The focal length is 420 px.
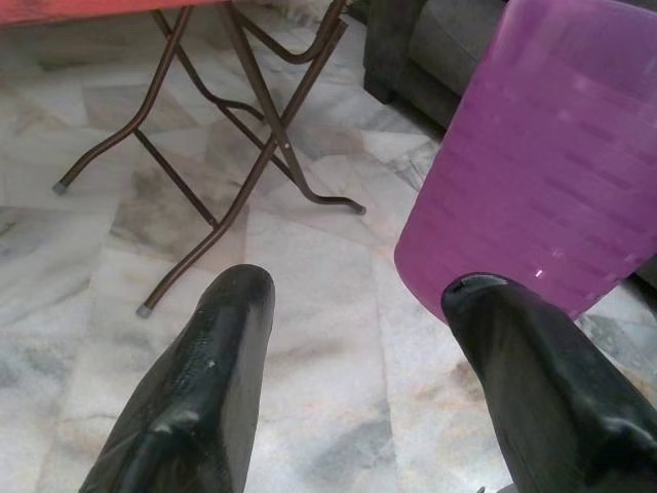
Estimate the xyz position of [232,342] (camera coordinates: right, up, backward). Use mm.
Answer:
(-17, -15, -66)

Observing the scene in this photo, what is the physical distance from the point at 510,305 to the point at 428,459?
0.83 metres

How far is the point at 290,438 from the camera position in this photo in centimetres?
76.8

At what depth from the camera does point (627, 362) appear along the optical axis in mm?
1061

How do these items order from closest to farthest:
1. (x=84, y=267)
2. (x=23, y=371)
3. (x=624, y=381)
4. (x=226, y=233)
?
(x=624, y=381)
(x=23, y=371)
(x=84, y=267)
(x=226, y=233)

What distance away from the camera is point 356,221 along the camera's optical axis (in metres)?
1.13

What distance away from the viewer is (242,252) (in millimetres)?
987

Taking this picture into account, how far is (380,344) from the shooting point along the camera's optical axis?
0.92 metres

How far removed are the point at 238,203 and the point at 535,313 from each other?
73.4 cm

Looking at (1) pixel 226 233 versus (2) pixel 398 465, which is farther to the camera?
(1) pixel 226 233

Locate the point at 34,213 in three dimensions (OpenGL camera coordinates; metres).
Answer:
(-0.693, 0.078, -0.930)

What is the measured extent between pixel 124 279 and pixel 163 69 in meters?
0.45

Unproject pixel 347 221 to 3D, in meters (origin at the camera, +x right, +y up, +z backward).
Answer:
(0.021, 0.070, -1.120)

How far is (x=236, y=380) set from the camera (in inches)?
2.46

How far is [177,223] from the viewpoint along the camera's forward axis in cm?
99.4

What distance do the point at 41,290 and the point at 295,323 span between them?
524mm

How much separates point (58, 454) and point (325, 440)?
45.5 centimetres

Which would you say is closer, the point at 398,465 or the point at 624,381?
the point at 624,381

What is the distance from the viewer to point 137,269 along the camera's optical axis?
904mm

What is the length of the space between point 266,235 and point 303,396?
40.1 cm

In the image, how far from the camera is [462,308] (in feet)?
0.33

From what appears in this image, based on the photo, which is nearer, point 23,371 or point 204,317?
point 204,317

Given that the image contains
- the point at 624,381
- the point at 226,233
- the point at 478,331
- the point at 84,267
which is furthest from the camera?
the point at 226,233
